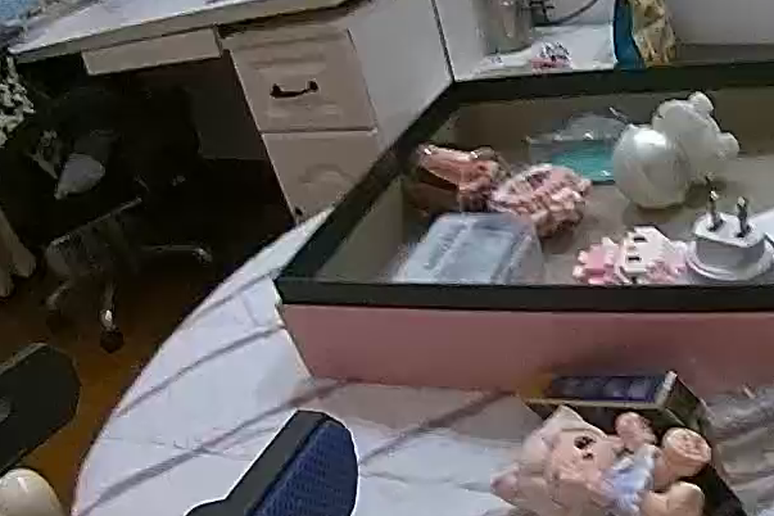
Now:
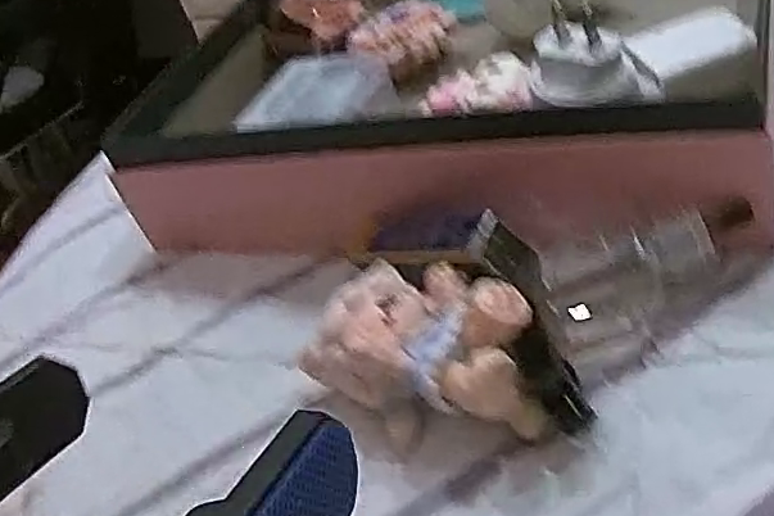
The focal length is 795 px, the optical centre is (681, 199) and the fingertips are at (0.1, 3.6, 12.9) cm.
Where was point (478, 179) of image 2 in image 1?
[641, 339]
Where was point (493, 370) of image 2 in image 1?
[687, 498]
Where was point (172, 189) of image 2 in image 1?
[339, 327]
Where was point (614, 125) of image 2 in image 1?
[762, 300]
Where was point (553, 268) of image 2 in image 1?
[714, 416]
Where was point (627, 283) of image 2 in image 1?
out of view
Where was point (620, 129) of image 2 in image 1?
[768, 303]
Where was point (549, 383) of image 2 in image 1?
[725, 509]
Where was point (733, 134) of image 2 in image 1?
out of view
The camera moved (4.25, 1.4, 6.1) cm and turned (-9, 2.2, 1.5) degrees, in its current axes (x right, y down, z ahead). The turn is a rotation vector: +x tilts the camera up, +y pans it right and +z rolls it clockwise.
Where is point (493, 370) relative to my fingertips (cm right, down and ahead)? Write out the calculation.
Same point in image 1: (687, 498)
Lens distortion: small
Corrected for the turn = (687, 498) rotated by (9, -2.2, -1.5) degrees = (663, 363)
Disparity in x = 663 − 493 = 170 px
Pixels from centre = 663 − 681 = -18 px
Depth = (focal length × move right − pixels from centre × move ahead) / disparity = (795 × 4.25 − (-18) × 6.1) / 170 = (3378.75 − (-109.8)) / 170 = 3488.55 / 170 = 20.5 cm
Right of the camera ≈ -5.0 cm
Down from the camera ≈ 4.6 cm
From the fingertips = (right, down, depth) − fingertips = (-5.0, 4.6, 20.5) − (0.1, 3.6, 12.9) = (-5.1, 1.0, 7.6) cm
Between the fingers? no
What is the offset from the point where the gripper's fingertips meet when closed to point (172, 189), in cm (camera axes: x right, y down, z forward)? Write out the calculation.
Same point in image 1: (339, 327)
Lens distortion: too large to triangulate
Estimated depth ≈ 27.9 cm
Right of the camera ≈ -21.0 cm
Down from the camera ≈ -0.4 cm
From the fingertips = (right, down, depth) − fingertips = (-21.0, -0.4, 27.9) − (0.1, 3.6, 12.9) = (-21.1, -4.0, 15.0) cm
Between the fingers? no
